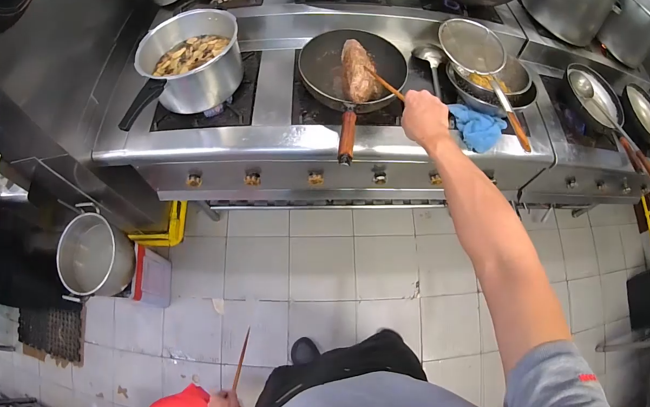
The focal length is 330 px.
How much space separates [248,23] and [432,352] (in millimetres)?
1487

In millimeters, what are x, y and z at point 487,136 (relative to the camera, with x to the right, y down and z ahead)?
(424, -173, 779)

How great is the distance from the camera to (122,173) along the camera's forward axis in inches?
40.54

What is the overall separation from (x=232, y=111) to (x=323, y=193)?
0.664 meters

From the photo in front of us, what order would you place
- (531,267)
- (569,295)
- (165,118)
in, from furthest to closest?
(569,295) → (165,118) → (531,267)

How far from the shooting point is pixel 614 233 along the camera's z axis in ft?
4.801

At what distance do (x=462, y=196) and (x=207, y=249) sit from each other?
1332 millimetres

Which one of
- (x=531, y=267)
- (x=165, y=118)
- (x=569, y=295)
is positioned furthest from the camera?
(x=569, y=295)

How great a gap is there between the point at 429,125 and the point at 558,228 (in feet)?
5.005

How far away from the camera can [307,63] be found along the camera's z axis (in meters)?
0.809

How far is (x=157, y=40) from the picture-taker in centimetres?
72.3

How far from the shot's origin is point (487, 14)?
0.933 m

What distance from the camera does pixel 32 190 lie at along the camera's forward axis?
3.404 feet

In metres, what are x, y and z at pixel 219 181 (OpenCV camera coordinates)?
(-0.415, -0.087, 1.269)

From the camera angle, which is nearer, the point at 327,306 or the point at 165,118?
the point at 165,118

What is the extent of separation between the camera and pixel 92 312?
4.167 ft

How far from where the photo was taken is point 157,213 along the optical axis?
1222mm

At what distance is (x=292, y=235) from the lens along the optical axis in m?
1.513

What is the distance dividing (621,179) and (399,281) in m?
1.125

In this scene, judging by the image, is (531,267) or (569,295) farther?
(569,295)

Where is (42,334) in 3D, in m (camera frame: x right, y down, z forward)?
(-1.486, 0.691, 1.177)

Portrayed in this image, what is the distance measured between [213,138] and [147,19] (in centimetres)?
50.1
